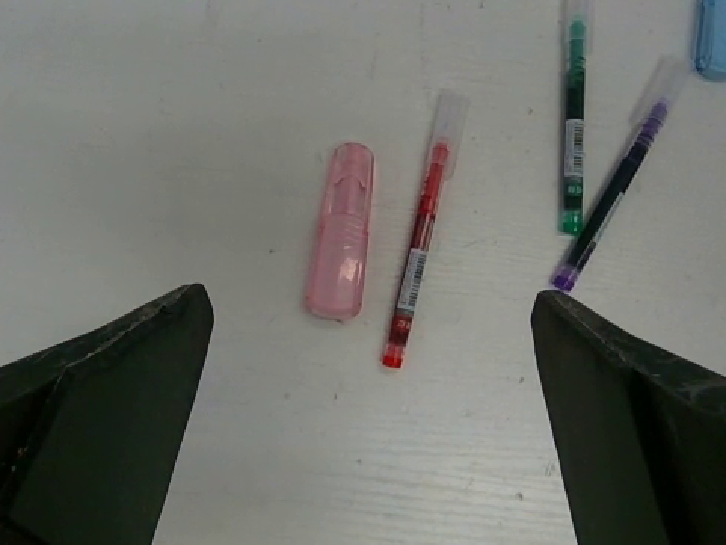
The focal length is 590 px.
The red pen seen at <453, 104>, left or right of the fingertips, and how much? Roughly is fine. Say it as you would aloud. Four centimetres right.
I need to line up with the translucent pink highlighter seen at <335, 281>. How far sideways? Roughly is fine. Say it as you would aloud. Two centimetres left.
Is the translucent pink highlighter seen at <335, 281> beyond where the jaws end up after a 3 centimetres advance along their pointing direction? Yes.
